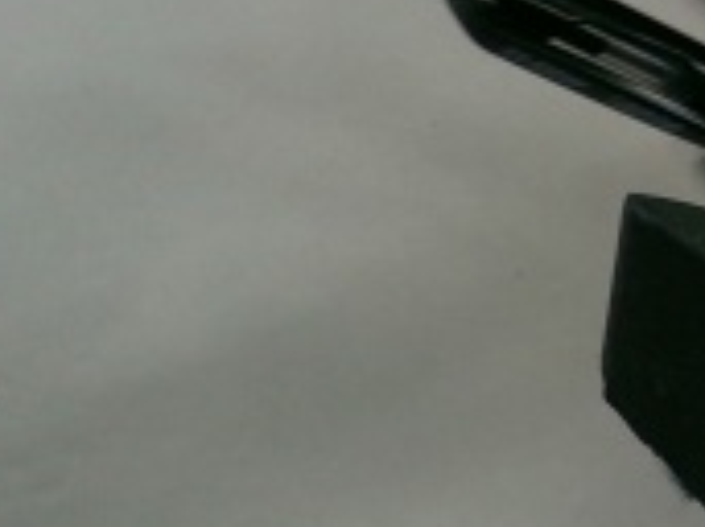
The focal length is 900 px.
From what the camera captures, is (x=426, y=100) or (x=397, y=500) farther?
(x=426, y=100)

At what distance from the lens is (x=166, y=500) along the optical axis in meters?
0.148

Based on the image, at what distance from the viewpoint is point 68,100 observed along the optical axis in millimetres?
181

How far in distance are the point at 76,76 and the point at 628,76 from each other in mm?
112

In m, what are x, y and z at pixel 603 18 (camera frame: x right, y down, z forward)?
(0.036, -0.036, 0.135)

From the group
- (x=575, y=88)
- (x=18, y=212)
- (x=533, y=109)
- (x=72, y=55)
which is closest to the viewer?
(x=575, y=88)

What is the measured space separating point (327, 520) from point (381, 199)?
0.073m

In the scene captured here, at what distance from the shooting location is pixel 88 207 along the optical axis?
170 mm

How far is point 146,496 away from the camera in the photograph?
14.7cm

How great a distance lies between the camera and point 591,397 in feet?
0.632

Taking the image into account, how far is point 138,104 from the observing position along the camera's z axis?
0.188 m

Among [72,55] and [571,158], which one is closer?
[72,55]

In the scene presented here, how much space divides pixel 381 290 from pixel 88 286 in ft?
0.196

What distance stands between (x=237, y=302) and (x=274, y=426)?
25 mm

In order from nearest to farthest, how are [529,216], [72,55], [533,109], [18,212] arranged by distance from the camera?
[18,212] < [72,55] < [529,216] < [533,109]

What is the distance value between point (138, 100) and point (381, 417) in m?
0.084

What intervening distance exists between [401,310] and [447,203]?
32mm

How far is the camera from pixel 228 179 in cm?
18.7

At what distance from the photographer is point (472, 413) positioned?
0.589ft

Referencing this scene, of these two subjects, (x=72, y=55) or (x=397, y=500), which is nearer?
(x=397, y=500)

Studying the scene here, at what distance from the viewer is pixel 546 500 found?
0.176 metres

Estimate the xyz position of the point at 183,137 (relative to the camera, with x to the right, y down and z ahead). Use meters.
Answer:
(-0.036, -0.027, 0.188)

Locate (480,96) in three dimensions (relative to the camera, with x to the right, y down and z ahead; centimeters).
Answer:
(3.1, -4.2, 22.9)
